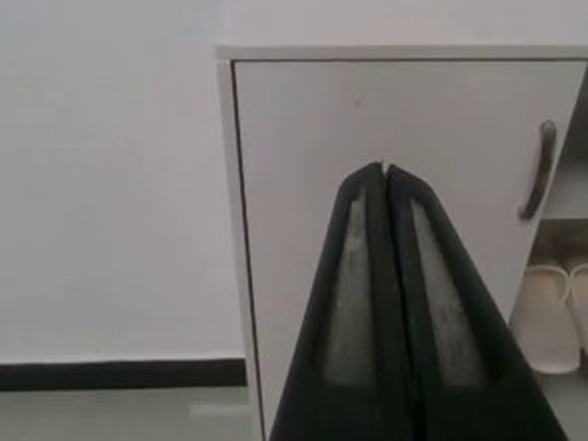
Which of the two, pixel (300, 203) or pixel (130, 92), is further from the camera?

pixel (130, 92)

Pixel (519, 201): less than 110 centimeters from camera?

yes

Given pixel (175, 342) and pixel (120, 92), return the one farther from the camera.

pixel (175, 342)

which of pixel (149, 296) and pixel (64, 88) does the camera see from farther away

pixel (149, 296)

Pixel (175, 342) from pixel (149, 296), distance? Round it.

12 centimeters

